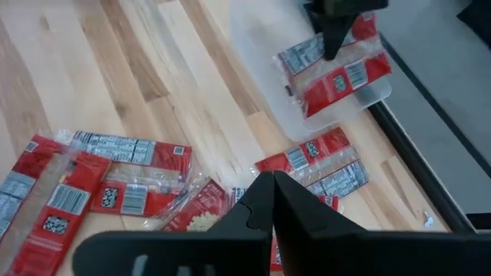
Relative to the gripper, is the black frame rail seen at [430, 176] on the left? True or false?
false
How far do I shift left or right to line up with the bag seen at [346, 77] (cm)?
right by 13.0cm
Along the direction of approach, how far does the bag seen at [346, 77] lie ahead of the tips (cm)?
~26.3cm
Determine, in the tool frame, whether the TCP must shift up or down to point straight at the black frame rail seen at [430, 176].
down
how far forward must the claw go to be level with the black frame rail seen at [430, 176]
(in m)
~0.281m
